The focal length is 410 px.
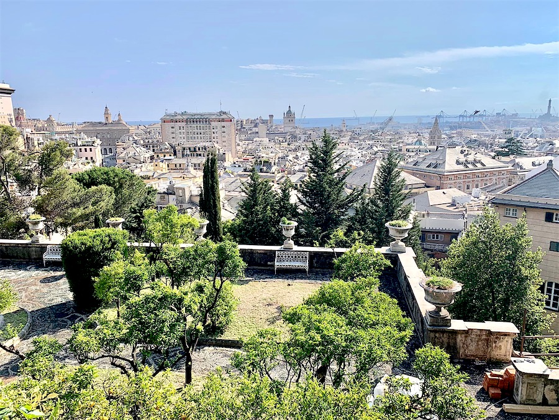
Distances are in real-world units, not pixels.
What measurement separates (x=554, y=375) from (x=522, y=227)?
228 inches

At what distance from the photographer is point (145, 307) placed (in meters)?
5.80

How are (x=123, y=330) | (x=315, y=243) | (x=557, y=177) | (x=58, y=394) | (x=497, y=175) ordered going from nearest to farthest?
(x=58, y=394) < (x=123, y=330) < (x=315, y=243) < (x=557, y=177) < (x=497, y=175)

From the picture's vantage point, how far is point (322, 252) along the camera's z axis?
485 inches

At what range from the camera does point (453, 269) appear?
1127cm

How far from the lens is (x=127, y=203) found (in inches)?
979

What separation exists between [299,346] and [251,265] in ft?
24.8

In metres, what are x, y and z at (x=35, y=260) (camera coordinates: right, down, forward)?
(-7.99, 1.65, 13.37)

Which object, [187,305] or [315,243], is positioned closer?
[187,305]

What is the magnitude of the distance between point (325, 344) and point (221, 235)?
1284 cm

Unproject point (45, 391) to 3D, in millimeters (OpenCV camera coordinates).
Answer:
(-2513, 1949, 4383)

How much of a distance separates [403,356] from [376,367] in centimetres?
209

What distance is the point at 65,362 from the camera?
779cm

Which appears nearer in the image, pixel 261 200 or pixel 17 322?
pixel 17 322

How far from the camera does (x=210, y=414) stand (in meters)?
4.13

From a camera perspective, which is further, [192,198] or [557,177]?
[192,198]

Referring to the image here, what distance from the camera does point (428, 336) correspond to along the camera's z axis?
7715mm

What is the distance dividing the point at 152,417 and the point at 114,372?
1.85 m

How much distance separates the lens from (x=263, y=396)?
4305mm

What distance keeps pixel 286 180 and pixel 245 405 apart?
61.0ft

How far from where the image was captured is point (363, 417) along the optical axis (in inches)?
160

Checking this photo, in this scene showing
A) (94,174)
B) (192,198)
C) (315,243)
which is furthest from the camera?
(192,198)

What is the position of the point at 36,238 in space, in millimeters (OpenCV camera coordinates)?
(-7949, 916, 13367)
